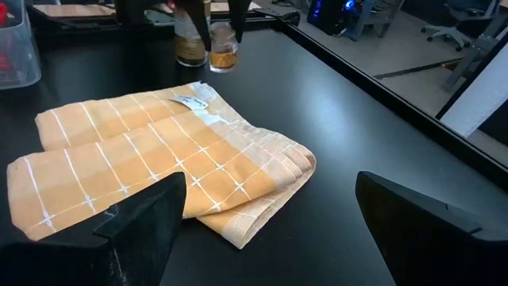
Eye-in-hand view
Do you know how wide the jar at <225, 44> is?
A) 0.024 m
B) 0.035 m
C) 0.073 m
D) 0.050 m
B)
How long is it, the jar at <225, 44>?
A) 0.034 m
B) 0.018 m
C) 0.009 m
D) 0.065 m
D)
